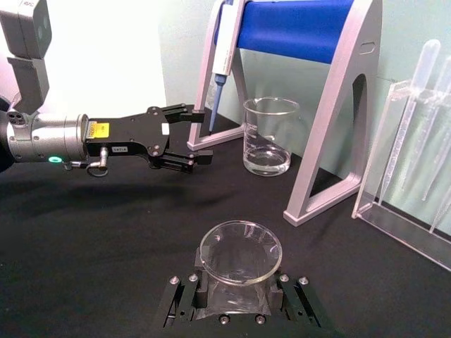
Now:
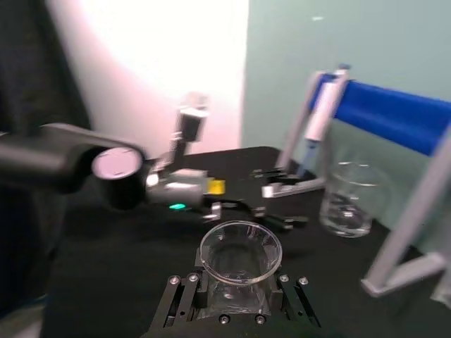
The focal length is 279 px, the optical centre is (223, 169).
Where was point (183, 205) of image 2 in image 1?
[60, 158]
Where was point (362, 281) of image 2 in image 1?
[285, 212]
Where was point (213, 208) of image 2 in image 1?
[101, 156]
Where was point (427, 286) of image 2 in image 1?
[346, 205]
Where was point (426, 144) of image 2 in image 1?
[327, 51]
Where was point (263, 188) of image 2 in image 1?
[161, 127]
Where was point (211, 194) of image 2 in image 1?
[94, 139]
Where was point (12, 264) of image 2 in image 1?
out of view
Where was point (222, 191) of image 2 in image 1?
[107, 134]
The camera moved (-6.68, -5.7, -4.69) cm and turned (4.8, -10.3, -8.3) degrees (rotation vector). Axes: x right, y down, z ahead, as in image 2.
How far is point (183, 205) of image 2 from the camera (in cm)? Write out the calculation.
Same point in image 1: (60, 158)
Lens distortion: small
Without the rotation = (60, 158) rotated by (-4.8, 10.3, 8.3) degrees = (123, 163)
Shift in x = 123 − 183 = -60 px
Pixels from centre = 123 − 223 = -100 px
Depth = (focal length × move right − pixels from centre × move ahead) ÷ shift = (279 × (-6.68) − (-100) × (-4.69)) ÷ (-60) = (-1863.72 − 469) ÷ (-60) = -2332.72 ÷ (-60) = 38.9 cm
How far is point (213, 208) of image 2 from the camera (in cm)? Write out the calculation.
Same point in image 1: (101, 156)
Lens distortion: small
Without the rotation = (101, 156) rotated by (-4.8, 10.3, 8.3) degrees = (158, 167)
Shift in x = 158 − 213 = -55 px
Pixels from centre = 158 − 223 = -65 px
Depth = (focal length × move right − pixels from centre × move ahead) ÷ shift = (279 × (-6.68) − (-65) × (-4.69)) ÷ (-55) = (-1863.72 − 304.85) ÷ (-55) = -2168.57 ÷ (-55) = 39.4 cm
